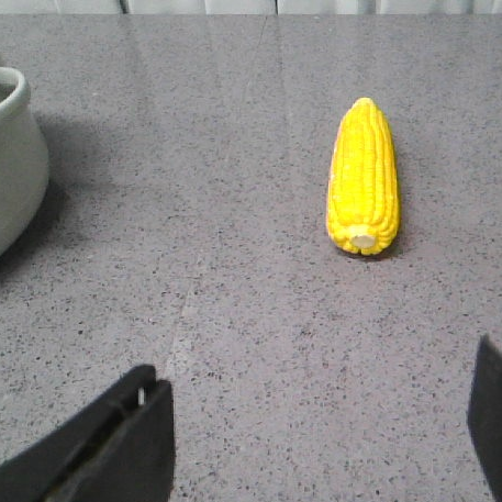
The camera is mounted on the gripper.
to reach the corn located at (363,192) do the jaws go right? Yes
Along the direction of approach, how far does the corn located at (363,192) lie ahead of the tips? Approx. 26.6 cm
